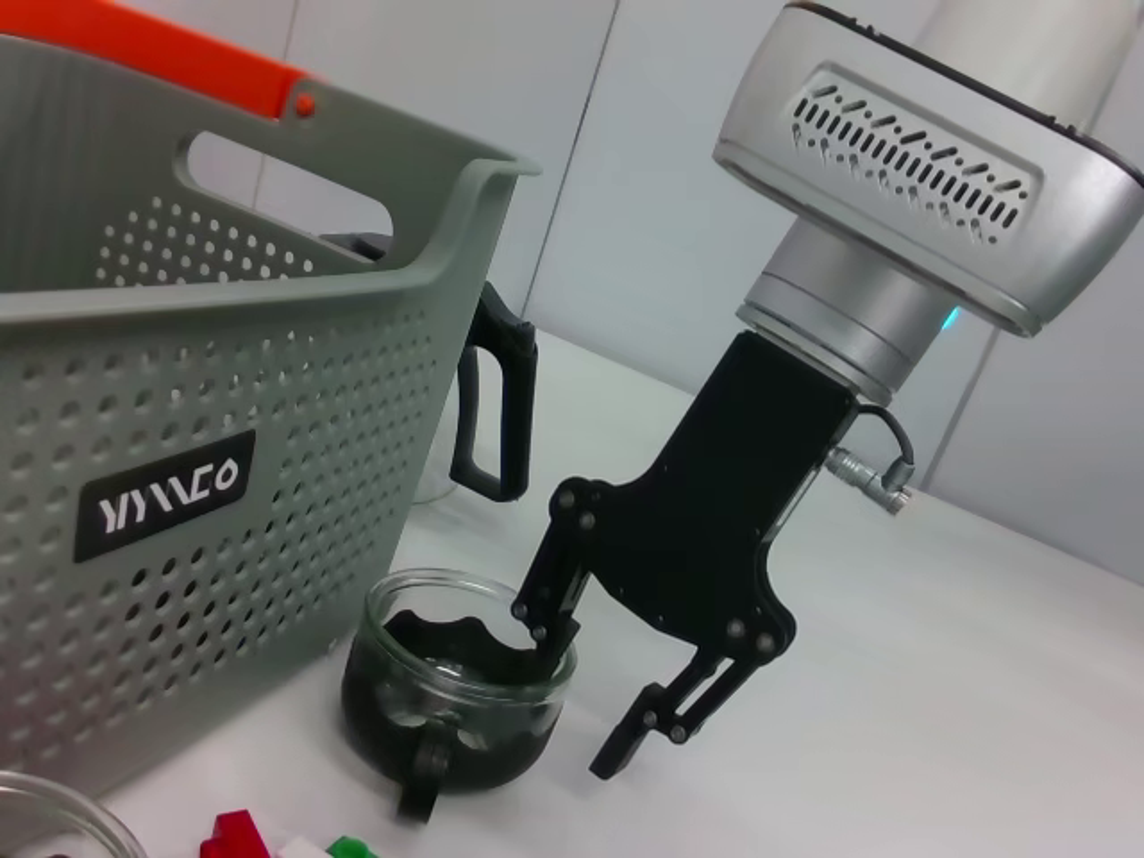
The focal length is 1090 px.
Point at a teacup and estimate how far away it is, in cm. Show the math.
Pixel: (456, 687)
Edges: (347, 667), (550, 730)
Apparent span = √((550 - 347)² + (730 - 667)²) = 213 px
Real span ≈ 7.2 cm
Distance = focal length · real span / apparent span = 1090 · 7.2 / 213 = 36.8 cm
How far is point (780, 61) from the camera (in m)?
0.294
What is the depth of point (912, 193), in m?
0.285
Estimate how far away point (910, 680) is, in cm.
55.9
